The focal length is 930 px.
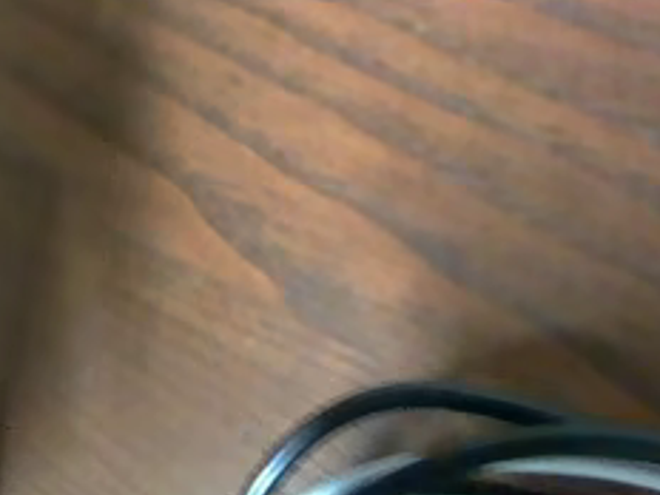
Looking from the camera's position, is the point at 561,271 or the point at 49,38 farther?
the point at 49,38

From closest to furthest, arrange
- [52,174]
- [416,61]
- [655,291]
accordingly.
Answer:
[655,291]
[416,61]
[52,174]

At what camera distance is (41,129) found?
21.5cm

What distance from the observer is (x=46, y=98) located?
0.217 m

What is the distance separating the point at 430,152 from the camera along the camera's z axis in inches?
7.27

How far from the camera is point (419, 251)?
0.592 ft

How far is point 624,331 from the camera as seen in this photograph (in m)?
0.167

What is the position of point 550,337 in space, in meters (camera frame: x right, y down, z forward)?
(0.036, 0.016, 0.170)

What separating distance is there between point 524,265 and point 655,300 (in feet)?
0.068

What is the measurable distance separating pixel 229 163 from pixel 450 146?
0.044 m

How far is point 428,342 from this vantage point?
0.175 meters

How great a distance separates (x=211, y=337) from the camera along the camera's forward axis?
0.618ft

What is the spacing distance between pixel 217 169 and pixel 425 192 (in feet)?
0.143

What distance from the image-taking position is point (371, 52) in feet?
0.635

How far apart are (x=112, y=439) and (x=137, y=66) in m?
0.084

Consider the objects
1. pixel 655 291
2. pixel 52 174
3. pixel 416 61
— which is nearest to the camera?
pixel 655 291

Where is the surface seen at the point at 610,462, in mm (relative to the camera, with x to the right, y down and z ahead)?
(40, 32, 147)

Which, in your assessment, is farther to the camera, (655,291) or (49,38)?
(49,38)

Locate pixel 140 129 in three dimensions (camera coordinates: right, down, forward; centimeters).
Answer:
(-4.2, -2.7, 20.6)

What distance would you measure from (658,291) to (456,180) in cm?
3.8

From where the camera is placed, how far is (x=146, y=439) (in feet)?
0.613

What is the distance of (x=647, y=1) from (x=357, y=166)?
0.055 m

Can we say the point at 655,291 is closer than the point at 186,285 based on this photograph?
Yes
